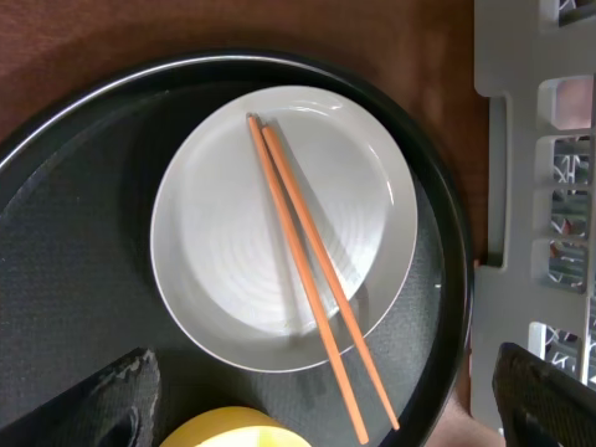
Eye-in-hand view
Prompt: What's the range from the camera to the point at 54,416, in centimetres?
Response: Around 6.6 centimetres.

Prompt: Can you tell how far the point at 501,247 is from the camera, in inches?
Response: Around 13.4 inches.

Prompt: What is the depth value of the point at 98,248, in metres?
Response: Around 0.238 metres.

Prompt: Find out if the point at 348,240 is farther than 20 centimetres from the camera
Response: Yes.

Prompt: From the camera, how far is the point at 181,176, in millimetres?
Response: Around 242 millimetres.

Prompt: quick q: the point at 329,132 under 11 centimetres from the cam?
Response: No.

